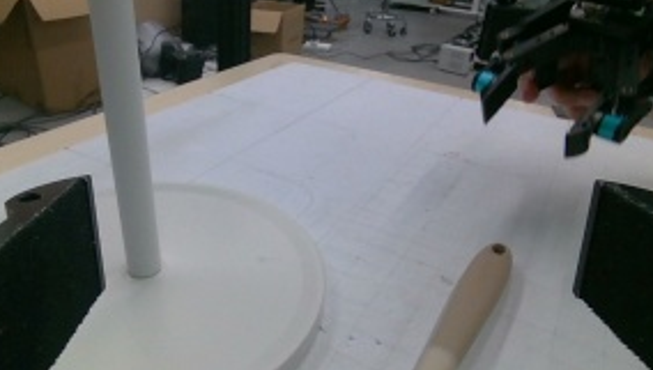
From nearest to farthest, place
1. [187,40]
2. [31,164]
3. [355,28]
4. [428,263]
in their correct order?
[428,263] < [31,164] < [187,40] < [355,28]

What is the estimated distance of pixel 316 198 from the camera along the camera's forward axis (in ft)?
1.294

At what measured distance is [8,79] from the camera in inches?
85.10

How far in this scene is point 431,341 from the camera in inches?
10.56

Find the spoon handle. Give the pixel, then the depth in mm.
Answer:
(447, 341), 266 mm

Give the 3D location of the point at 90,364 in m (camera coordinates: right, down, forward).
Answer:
(-0.108, 0.082, 0.222)

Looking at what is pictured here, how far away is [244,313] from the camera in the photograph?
26.1cm

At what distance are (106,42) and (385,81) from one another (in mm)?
521

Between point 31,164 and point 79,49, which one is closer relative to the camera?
point 31,164

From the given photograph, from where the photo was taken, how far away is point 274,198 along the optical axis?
0.388 metres

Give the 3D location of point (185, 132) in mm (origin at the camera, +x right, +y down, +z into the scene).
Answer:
(-141, -53, 485)

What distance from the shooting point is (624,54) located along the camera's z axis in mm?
331

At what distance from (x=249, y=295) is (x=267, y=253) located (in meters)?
0.040

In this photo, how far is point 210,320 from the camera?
0.254m

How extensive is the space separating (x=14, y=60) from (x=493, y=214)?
230.6cm

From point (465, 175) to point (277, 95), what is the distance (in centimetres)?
25.8

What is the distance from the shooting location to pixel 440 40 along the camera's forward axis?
3667 mm

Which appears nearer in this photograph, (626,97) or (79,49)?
(626,97)
